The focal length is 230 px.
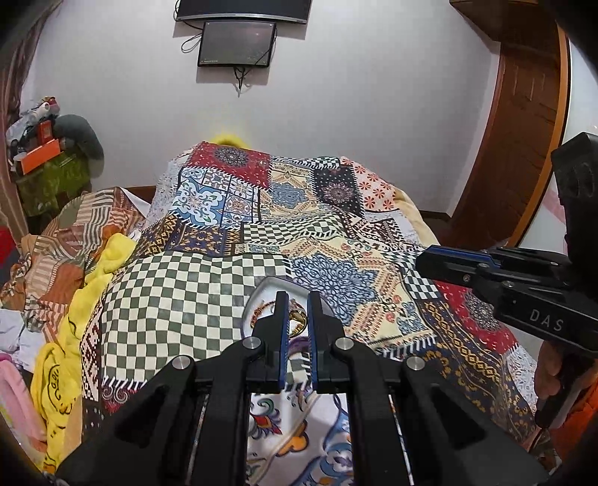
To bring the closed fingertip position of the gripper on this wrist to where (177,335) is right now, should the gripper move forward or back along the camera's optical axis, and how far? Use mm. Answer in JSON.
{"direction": "forward", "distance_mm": 73}

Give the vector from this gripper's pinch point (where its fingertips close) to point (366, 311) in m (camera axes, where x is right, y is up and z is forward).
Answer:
(0.081, -0.050, 0.129)

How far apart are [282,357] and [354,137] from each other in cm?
157.1

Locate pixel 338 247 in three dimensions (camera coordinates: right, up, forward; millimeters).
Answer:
(68, -10, 392)

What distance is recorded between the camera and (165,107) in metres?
1.01

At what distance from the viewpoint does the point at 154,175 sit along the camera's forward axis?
1.25 metres

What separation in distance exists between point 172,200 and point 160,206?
6.8cm

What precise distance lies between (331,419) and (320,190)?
635 millimetres

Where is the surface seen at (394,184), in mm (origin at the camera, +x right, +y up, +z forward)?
(772, 460, 1713)

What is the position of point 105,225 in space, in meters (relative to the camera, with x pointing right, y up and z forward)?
(-0.705, 0.057, 0.613)

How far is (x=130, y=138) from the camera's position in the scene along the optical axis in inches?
41.01

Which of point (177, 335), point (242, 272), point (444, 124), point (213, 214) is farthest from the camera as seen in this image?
point (444, 124)

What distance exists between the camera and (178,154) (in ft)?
4.00

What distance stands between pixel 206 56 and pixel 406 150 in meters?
1.51

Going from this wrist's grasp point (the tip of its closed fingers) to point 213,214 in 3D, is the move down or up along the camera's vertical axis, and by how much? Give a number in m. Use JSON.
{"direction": "up", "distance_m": 0.093}

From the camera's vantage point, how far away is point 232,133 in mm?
1234

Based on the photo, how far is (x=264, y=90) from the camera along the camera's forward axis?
3.632 feet

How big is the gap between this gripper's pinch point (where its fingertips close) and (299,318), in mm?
117

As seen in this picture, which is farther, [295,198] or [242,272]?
[295,198]

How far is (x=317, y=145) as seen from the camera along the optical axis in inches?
55.15

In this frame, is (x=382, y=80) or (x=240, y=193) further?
(x=382, y=80)

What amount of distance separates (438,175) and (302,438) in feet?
7.07

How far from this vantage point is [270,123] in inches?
49.26

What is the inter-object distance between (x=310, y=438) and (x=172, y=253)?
28.4 cm

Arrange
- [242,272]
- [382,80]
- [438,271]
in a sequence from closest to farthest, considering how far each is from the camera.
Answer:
1. [438,271]
2. [242,272]
3. [382,80]

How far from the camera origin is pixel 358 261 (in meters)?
0.36

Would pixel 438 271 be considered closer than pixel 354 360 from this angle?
No
